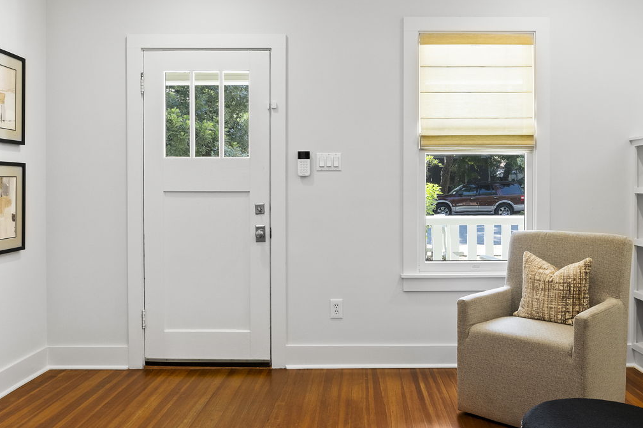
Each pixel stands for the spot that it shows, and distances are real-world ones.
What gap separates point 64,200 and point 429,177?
2.32 m

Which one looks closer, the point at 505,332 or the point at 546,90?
the point at 505,332

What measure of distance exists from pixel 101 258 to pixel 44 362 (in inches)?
28.9

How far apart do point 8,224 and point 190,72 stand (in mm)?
1363

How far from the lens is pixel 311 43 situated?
13.0 ft

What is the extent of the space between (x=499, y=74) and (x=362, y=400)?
215 centimetres

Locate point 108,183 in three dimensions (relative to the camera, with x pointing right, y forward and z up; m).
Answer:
(-1.33, 4.12, 0.20)

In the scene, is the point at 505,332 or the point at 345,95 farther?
the point at 345,95

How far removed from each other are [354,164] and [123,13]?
5.70 ft

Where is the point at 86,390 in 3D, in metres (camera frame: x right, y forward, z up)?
(-1.30, 3.75, -0.99)

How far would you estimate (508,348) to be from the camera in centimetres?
294

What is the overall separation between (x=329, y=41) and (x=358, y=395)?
6.99 ft

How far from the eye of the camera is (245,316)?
13.5 feet

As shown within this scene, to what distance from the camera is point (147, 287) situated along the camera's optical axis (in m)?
4.14

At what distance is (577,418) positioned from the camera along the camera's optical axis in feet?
7.12

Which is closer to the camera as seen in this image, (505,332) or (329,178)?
(505,332)

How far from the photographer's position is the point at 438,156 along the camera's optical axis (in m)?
4.02

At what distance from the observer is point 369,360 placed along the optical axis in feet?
13.3

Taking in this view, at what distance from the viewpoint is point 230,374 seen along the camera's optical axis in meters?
3.99

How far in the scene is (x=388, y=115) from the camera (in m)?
3.96

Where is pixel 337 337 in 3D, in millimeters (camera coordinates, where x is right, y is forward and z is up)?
(114, 4070, -775)
